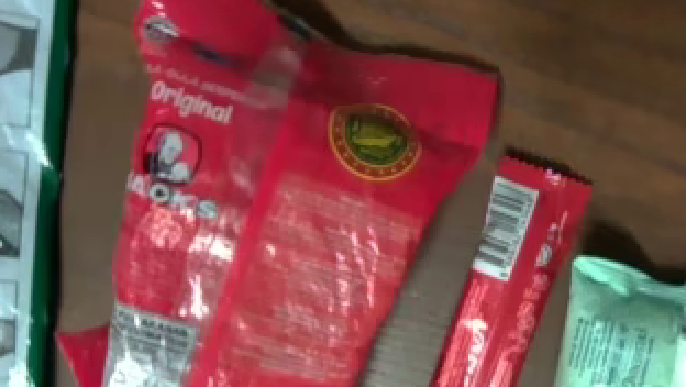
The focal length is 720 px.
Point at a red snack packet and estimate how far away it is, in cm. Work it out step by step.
Location: (539, 196)
Endpoints: (442, 355), (515, 380)
Size in the image = sqrt((515 - 442)^2 + (380 - 355)^2) = 77 px
Real size: about 2.7 cm
Depth = focal length * real size / size in the image = 720 * 2.7 / 77 = 25.2 cm
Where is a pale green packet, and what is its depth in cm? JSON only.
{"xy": [680, 355], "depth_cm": 22.7}
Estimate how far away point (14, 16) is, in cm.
24.4
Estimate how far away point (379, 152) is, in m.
0.218
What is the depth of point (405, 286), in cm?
25.9
